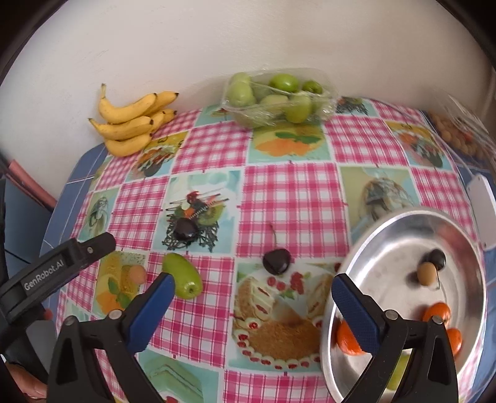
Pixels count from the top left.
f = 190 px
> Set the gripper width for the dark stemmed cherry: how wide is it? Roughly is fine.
0.03 m
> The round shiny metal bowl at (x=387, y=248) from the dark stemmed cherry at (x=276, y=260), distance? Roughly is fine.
0.12 m
